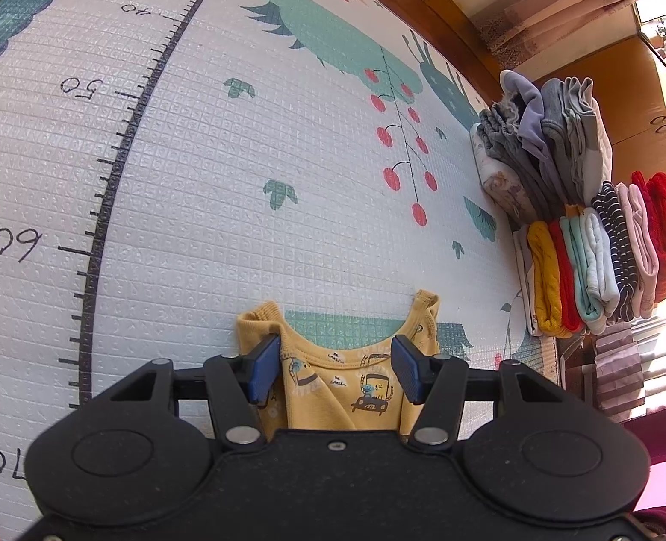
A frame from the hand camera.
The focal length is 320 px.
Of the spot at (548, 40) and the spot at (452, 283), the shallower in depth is the spot at (452, 283).
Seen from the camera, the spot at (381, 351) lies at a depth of 218 mm.
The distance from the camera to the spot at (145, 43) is 155 mm.
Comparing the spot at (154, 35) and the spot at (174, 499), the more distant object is the spot at (154, 35).
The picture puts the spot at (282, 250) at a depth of 193 mm.
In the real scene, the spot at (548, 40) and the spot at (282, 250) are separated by 1526 mm, point to point.
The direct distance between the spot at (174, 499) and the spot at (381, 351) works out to 191 mm.
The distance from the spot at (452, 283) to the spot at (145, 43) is 352 mm.
